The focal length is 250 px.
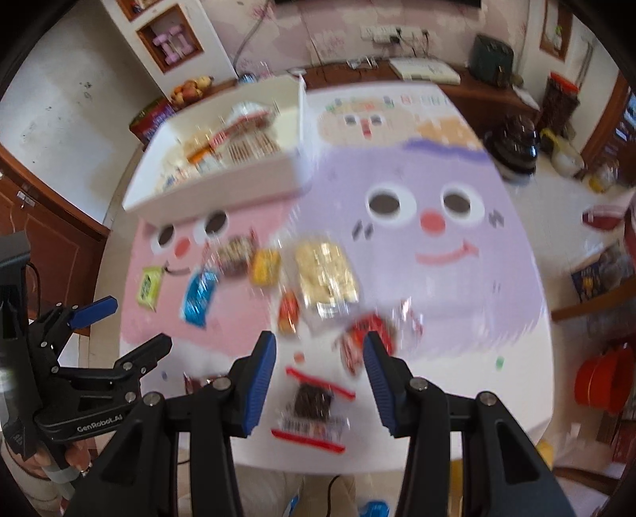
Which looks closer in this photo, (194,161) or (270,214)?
(270,214)

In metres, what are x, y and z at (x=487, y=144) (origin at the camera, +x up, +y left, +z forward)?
(0.702, -0.915, 0.947)

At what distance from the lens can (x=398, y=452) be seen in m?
0.191

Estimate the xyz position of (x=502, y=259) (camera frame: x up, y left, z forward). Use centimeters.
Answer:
(1.7, -22.1, 23.2)

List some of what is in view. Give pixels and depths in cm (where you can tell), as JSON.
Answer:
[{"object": "wooden cabinet", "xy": [397, 80]}, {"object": "fruit bowl", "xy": [190, 90], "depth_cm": 80.5}, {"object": "yellow biscuit pack", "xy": [325, 275], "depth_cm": 24.0}]

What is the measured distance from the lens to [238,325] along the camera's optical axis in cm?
27.3

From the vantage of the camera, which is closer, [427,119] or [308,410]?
[308,410]

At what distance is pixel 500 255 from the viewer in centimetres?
23.4

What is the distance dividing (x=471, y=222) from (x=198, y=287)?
351mm

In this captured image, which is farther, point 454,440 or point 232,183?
point 232,183

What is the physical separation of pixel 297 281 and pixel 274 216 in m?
0.099

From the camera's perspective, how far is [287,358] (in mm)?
249

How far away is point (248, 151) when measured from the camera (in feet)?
1.007

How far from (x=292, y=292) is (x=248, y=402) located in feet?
0.611

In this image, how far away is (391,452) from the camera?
0.193 m

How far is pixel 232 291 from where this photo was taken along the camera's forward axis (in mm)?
289

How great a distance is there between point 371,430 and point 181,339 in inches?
10.21

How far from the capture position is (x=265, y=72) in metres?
0.919
